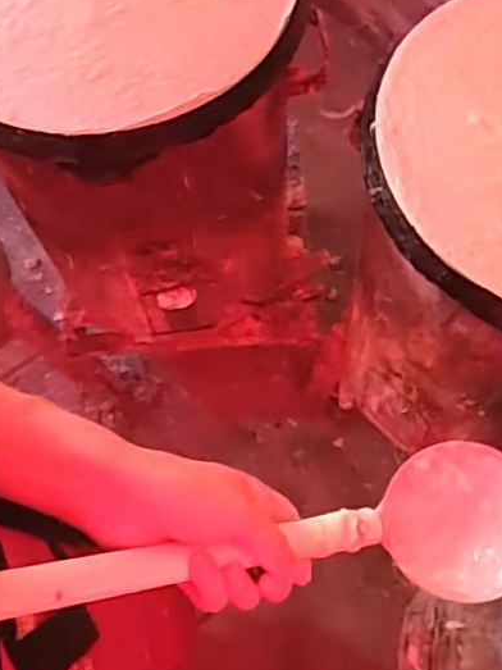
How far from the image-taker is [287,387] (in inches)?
54.01

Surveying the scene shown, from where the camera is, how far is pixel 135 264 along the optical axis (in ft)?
2.913

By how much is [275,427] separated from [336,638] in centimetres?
38.6

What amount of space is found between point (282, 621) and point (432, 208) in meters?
0.927

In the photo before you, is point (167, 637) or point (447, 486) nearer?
point (447, 486)

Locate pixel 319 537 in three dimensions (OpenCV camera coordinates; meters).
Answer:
(0.040, 0.117, 0.414)

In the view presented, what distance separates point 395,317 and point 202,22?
0.348 meters

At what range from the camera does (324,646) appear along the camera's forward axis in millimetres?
1256

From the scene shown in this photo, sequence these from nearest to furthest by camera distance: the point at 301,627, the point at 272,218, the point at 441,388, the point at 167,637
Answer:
the point at 167,637 < the point at 441,388 < the point at 272,218 < the point at 301,627

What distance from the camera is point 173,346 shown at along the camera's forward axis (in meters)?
1.105

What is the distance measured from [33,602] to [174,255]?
1.953 ft

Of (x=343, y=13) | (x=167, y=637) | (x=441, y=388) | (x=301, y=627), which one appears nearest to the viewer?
(x=167, y=637)

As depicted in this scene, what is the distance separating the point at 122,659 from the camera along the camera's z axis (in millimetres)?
500

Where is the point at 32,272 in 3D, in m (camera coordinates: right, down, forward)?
(-0.448, -0.128, 1.497)

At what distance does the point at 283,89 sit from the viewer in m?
0.792

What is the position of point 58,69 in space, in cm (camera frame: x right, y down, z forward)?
(-17.7, -24.4, 67.6)

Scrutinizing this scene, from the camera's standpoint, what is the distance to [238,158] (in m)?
0.773

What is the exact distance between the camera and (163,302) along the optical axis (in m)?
0.937

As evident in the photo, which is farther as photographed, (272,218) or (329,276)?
(329,276)

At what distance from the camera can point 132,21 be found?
2.266ft

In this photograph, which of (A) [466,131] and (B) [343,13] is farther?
(B) [343,13]

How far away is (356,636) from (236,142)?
0.907 meters

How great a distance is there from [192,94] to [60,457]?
41.5cm
